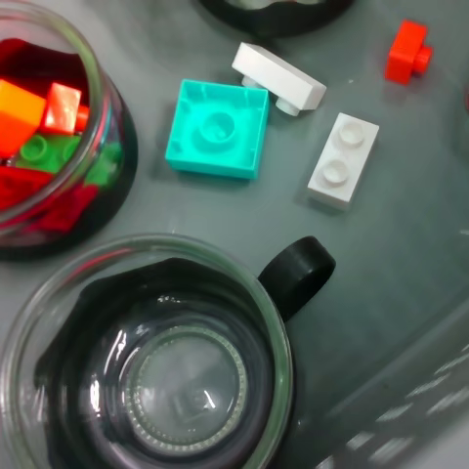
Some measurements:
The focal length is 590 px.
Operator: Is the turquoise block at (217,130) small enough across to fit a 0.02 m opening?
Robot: No.
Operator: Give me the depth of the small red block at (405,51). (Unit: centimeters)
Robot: 21.4 cm.
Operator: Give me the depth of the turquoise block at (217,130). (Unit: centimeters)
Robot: 21.4 cm.
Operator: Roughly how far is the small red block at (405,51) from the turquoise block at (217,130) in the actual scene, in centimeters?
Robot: 7.3 cm.
